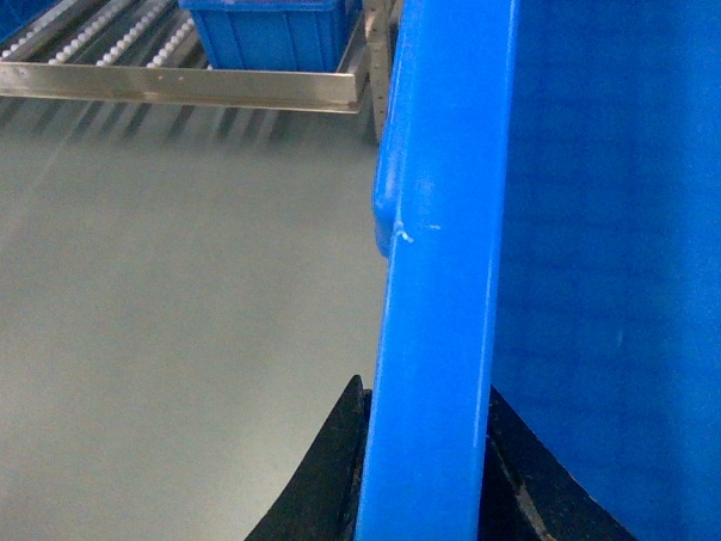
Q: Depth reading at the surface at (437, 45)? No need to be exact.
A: 0.08 metres
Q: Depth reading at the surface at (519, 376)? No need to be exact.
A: 0.21 metres
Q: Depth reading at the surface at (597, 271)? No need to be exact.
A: 0.21 metres
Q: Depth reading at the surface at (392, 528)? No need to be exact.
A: 0.06 metres
